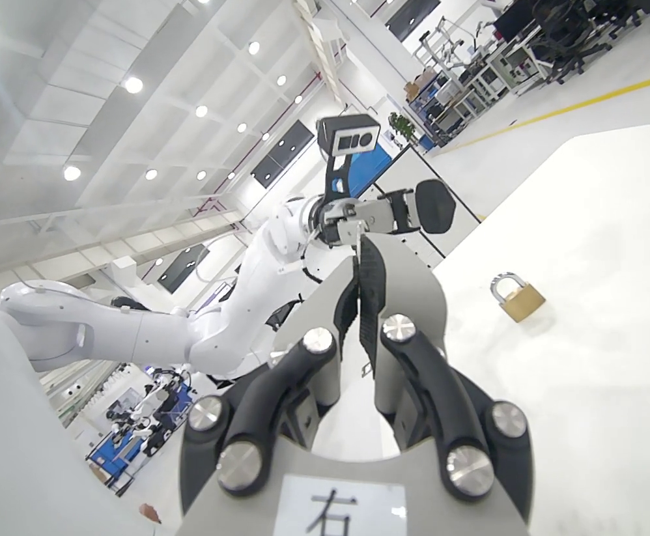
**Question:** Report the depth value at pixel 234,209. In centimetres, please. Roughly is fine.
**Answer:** 644 centimetres

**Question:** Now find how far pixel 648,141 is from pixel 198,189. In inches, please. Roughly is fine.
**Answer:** 267 inches

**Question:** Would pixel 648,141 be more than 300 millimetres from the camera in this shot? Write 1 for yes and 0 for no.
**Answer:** 1

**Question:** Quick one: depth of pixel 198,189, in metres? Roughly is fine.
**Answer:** 6.29 metres

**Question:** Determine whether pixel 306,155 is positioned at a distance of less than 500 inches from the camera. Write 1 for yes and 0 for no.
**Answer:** 1

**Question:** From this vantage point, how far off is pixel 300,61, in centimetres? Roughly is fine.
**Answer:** 562 centimetres

